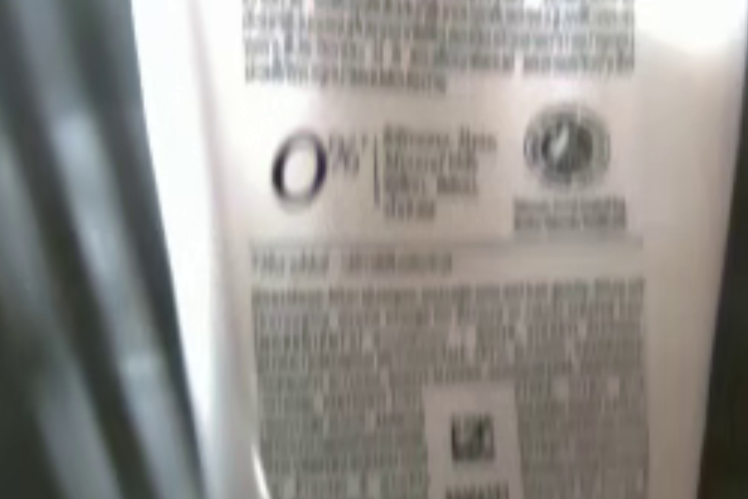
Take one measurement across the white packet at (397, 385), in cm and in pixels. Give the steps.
Actual span ≈ 5.0 cm
Edge pixels: (189, 385), (704, 385)
Apparent span = 704 - 189 = 515 px
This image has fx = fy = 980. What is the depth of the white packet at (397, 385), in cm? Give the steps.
Depth = focal length · actual span / apparent span = 980 · 5.0 / 515 = 9.5 cm
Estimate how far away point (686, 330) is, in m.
0.10
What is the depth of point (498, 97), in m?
0.09
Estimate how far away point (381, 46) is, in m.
0.09
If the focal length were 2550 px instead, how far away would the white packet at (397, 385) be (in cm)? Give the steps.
Depth = focal length · actual span / apparent span = 2550 · 5.0 / 515 = 24.8 cm
